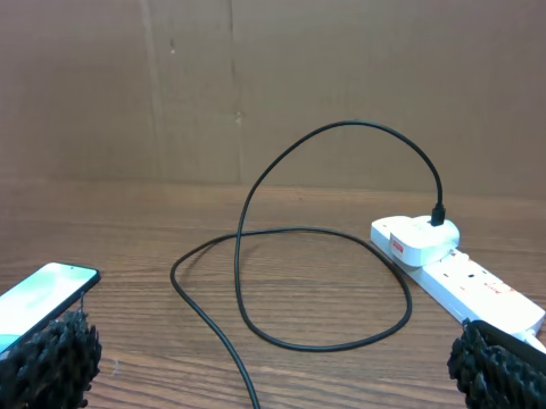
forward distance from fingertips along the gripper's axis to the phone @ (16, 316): 0.202 m
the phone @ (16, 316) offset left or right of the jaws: 0.261 m to the left
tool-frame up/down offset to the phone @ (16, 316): 0.175 m down
